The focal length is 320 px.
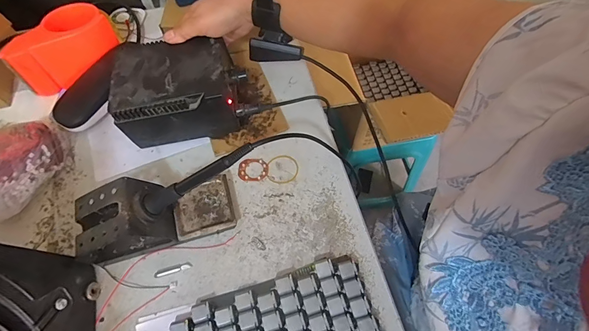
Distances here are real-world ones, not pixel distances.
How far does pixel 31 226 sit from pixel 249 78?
13.46 inches

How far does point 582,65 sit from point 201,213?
36.6 centimetres

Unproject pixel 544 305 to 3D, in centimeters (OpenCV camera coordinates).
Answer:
(15.4, 8.6, 19.9)

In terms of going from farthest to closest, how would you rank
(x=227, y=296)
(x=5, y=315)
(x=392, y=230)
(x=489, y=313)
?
(x=392, y=230) > (x=227, y=296) > (x=5, y=315) > (x=489, y=313)

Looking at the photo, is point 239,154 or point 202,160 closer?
point 239,154

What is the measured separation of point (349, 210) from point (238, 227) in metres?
0.139

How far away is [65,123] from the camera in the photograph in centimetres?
44.2

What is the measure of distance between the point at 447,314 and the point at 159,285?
0.297 m

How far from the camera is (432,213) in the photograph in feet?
0.863

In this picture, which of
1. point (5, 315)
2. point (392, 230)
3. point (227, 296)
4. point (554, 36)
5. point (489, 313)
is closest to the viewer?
point (554, 36)

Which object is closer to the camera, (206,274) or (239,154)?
(239,154)

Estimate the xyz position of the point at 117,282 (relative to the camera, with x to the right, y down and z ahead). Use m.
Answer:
(-0.203, 0.134, 0.371)

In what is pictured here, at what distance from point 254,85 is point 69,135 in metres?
0.266

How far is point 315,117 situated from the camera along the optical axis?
0.468 m

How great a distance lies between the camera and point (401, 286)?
1.481 feet

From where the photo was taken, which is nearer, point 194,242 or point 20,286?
point 20,286

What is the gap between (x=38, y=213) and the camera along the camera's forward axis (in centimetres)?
40.6

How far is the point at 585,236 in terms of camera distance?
7.02 inches

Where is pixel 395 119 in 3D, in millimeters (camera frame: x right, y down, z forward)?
(193, -88, 620)

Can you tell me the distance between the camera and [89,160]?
0.438m

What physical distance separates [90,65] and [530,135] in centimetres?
53.5

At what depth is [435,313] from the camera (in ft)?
0.884

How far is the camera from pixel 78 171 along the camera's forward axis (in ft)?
1.418
